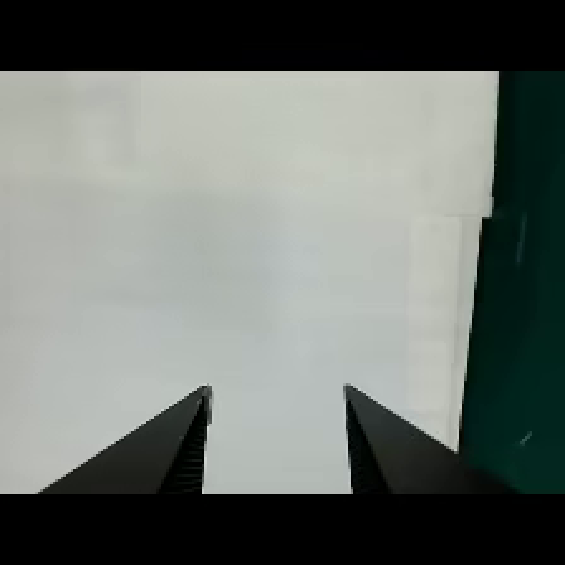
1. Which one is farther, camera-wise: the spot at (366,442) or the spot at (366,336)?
spot at (366,336)
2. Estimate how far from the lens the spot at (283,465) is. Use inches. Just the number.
13
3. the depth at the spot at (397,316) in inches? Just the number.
12
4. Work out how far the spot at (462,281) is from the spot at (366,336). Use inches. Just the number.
2
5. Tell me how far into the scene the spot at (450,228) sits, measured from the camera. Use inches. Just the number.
11
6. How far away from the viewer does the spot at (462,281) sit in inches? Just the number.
11
